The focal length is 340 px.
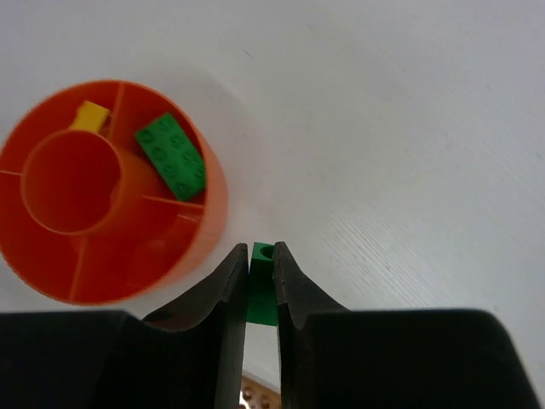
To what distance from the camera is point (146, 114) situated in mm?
245

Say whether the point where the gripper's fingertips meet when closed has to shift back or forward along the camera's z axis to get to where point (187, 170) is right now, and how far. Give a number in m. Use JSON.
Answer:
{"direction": "forward", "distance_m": 0.090}

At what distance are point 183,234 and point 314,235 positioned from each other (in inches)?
4.45

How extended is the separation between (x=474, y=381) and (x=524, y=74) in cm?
36.8

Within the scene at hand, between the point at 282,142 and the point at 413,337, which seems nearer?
the point at 413,337

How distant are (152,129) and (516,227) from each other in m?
0.309

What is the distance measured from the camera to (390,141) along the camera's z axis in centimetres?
30.2

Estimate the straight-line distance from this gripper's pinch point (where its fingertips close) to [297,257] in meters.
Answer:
0.151

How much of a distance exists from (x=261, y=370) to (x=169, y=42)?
31.7 cm

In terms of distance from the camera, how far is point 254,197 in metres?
0.304

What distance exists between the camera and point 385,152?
0.301 meters

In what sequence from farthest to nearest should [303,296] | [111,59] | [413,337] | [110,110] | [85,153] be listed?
[111,59], [110,110], [85,153], [303,296], [413,337]

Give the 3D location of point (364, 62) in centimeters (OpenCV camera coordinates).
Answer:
(8.4, -13.4, 31.2)

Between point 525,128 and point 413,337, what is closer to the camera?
point 413,337

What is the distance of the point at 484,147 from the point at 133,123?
0.293 meters

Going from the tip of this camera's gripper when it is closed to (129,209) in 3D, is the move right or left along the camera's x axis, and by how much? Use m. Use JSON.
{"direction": "left", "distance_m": 0.082}

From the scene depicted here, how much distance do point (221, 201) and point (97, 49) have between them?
22.1 centimetres

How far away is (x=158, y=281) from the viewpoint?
205 mm

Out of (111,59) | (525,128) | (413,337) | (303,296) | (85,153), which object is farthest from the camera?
(111,59)

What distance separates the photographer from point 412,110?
0.998ft

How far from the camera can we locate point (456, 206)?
29.2cm

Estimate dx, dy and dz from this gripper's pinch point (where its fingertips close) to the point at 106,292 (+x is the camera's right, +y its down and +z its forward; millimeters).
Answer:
(-109, 39, 79)

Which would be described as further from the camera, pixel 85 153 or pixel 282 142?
pixel 282 142

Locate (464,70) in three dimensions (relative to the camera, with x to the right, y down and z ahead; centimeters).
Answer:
(17.4, -12.5, 30.5)

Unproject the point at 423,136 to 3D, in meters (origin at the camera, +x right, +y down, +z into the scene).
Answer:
(0.134, -0.063, 0.301)

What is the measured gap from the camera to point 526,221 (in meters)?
0.287

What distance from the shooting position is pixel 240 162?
0.309m
